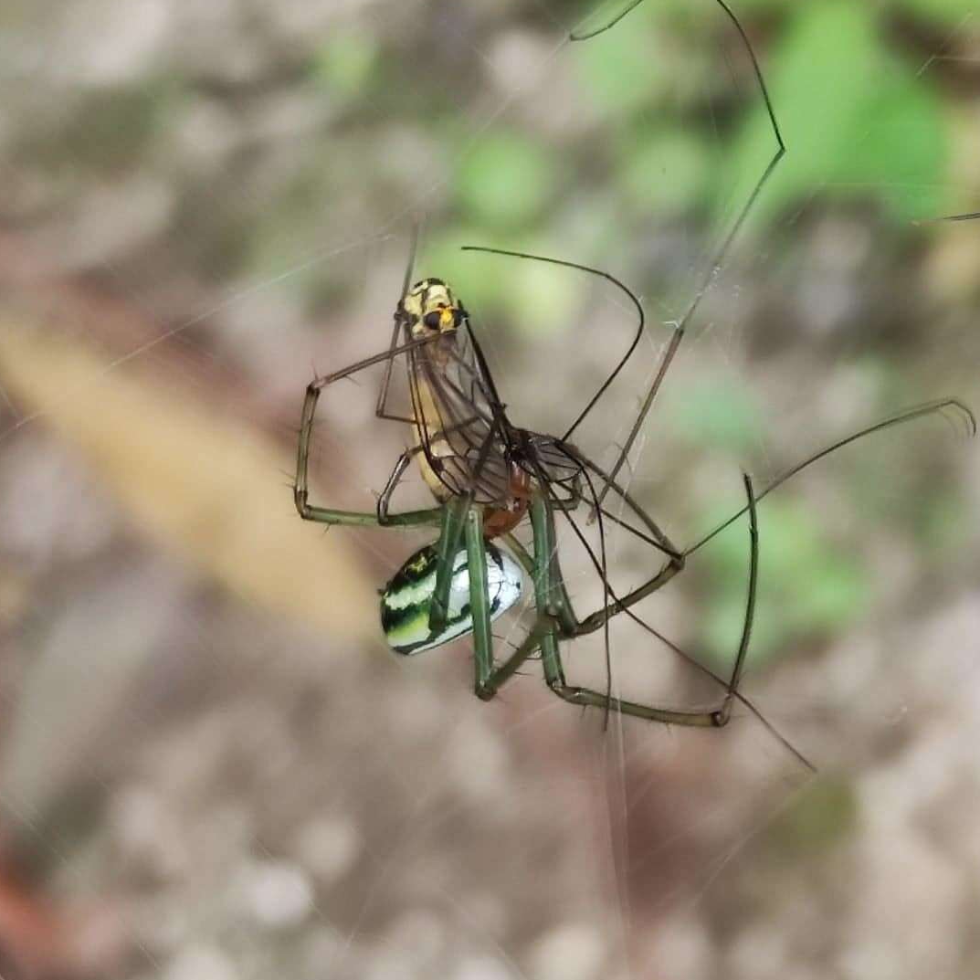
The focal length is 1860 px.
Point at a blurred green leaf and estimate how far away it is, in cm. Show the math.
Pixel: (848, 116)
Edge pixels: (790, 26), (915, 216)
Apparent span = sqrt((915 - 790)**2 + (216 - 26)**2) = 227 px
True span ~ 2.6 cm
Depth = focal length * true span / apparent span = 1860 * 2.6 / 227 = 21.3 cm
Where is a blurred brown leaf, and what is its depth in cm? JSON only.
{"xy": [183, 472], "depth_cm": 23.4}
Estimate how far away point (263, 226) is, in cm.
23.1
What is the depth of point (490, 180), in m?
0.225
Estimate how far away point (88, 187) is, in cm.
23.4
